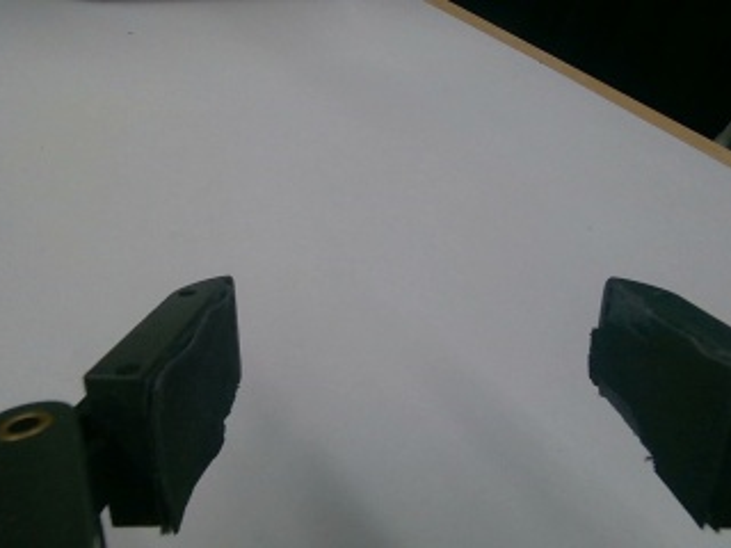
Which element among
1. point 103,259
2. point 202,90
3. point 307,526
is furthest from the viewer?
point 202,90

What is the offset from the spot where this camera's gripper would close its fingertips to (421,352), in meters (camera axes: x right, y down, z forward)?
(0.009, 0.020, 0.065)

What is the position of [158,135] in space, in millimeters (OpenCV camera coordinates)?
(-98, -66, 236)

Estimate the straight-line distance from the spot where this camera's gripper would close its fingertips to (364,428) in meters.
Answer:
0.06

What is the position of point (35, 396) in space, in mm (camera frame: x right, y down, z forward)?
(-93, 34, 139)

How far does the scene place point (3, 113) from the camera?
225mm

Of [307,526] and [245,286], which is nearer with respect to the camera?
[307,526]

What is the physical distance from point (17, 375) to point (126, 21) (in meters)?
0.26

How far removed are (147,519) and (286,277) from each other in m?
0.13

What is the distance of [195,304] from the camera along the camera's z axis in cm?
8.5

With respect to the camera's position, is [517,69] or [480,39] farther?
[480,39]

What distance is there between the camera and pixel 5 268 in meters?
0.17

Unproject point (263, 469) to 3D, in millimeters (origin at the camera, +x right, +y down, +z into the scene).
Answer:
(-28, 54, 138)

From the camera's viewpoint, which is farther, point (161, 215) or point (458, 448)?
point (161, 215)

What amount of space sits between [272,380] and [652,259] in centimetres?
20.1

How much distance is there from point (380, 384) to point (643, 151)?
28.1cm

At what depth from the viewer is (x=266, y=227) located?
207 mm

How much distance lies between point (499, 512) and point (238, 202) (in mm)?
155

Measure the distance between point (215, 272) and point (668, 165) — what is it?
12.04 inches

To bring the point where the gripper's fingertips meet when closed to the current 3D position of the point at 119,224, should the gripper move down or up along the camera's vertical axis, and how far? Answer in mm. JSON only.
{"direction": "up", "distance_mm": 27}

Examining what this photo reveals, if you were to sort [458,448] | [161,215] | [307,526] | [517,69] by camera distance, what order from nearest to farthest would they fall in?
[307,526], [458,448], [161,215], [517,69]

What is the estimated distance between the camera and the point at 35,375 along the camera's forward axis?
14.4 centimetres

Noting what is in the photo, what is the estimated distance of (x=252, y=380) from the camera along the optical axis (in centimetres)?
15.6

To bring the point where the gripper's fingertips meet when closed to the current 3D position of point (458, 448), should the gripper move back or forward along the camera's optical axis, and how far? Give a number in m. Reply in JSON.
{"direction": "forward", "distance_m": 0.041}

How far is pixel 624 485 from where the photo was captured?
155 mm

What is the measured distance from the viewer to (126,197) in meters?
0.20

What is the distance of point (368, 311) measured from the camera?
0.19m
